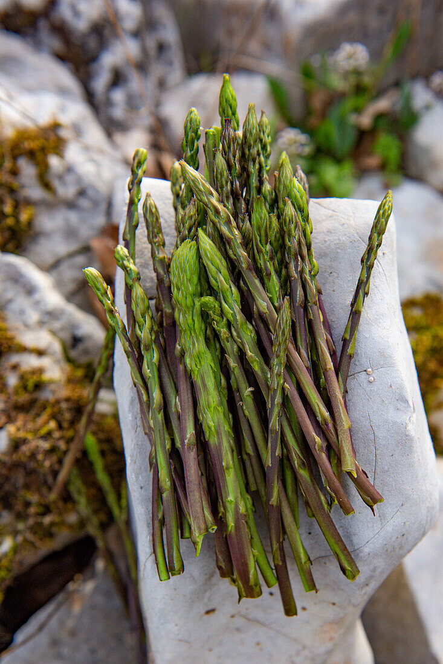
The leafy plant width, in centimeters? 10.3 centimetres.
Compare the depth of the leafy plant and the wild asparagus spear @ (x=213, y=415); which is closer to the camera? The wild asparagus spear.
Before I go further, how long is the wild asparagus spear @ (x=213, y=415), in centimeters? 12.4 centimetres.
